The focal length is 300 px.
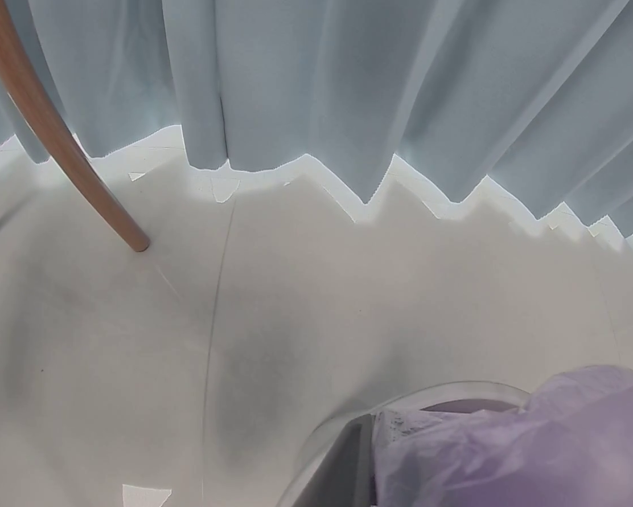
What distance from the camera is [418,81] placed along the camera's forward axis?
0.280 metres

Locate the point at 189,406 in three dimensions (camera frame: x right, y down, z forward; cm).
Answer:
(-16.0, 18.2, 32.6)

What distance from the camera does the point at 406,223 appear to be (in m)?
0.475

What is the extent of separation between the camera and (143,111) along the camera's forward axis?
1.360 ft

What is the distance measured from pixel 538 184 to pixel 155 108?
676mm

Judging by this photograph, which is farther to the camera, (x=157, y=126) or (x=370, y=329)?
(x=157, y=126)

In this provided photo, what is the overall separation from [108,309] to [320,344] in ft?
0.965

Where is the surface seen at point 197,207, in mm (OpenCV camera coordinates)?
(-185, -71, 448)

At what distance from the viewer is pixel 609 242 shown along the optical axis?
0.526m

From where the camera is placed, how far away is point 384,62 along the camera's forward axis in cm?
28.2

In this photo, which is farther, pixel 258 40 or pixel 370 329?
pixel 370 329

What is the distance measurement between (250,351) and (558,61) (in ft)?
1.688

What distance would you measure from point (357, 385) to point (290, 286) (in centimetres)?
15.9

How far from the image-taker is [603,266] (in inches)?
19.22

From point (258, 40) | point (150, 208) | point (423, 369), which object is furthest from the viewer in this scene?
point (150, 208)

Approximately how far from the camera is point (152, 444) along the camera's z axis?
299 millimetres

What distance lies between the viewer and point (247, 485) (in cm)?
29.1

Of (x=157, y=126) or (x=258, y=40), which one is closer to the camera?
(x=258, y=40)

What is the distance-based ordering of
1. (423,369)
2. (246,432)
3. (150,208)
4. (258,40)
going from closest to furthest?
(258,40), (246,432), (423,369), (150,208)

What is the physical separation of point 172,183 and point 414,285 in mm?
416

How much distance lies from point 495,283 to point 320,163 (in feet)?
1.213

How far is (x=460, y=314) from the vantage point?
1.354 ft

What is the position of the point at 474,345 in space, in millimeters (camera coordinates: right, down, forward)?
(236, 141, 392)
